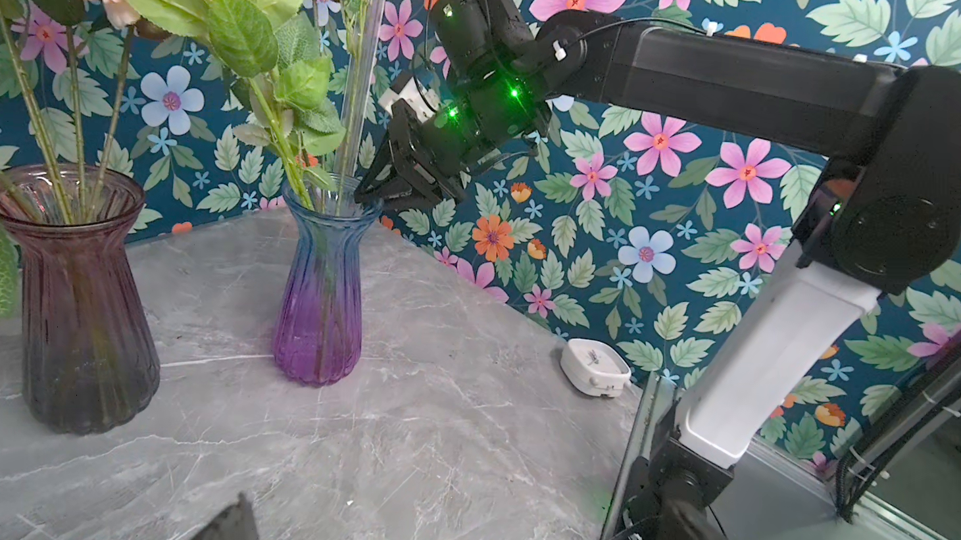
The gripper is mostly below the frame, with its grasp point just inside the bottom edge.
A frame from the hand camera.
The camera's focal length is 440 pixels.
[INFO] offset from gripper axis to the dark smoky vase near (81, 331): left 32 centimetres, down 12 centimetres
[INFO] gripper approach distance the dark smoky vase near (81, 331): 25 centimetres
